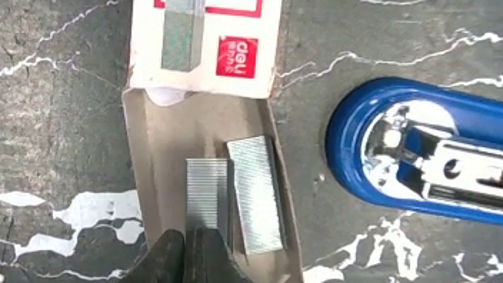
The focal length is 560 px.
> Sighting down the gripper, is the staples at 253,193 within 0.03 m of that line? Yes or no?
Yes
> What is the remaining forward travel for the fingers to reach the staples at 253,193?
Approx. 1.5 cm
